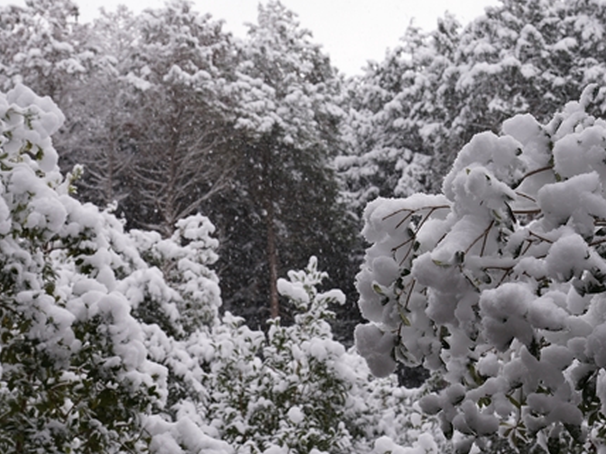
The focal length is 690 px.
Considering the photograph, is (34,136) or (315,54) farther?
(315,54)

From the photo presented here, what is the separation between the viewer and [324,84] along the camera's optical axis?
742 inches

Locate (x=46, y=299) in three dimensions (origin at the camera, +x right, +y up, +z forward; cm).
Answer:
(-116, -32, 314)

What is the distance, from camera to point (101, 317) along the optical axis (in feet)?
10.9

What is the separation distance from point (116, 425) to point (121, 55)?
52.7ft

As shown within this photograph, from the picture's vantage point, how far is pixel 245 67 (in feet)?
57.1

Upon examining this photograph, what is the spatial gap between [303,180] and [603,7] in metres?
7.84

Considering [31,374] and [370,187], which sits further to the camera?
[370,187]

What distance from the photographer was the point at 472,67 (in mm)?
14635

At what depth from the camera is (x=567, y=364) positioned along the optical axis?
142cm

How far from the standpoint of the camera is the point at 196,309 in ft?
28.7

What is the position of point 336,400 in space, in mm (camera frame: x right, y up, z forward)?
(322, -1679, 6673)

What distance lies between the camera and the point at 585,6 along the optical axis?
1526cm

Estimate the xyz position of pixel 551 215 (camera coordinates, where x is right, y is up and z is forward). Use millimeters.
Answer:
(490, 22, 1351)

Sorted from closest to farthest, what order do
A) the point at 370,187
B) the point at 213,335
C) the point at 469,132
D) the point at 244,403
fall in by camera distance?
1. the point at 244,403
2. the point at 213,335
3. the point at 469,132
4. the point at 370,187

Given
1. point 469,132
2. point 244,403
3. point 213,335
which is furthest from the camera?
point 469,132

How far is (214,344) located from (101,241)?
13.6ft

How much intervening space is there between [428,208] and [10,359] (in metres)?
2.42

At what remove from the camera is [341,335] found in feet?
56.1

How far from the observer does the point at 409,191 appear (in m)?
15.7

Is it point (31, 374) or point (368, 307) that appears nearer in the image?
point (368, 307)

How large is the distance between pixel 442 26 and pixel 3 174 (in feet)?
47.9

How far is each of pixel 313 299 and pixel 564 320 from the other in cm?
638
